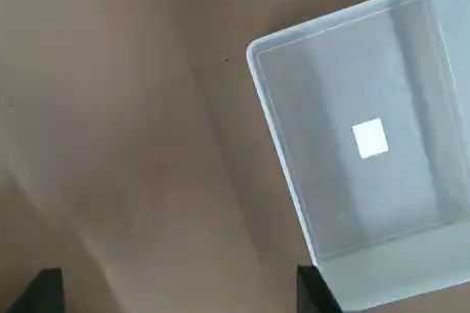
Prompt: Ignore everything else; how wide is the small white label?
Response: ~36 mm

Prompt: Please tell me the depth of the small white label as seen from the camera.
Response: ~501 mm

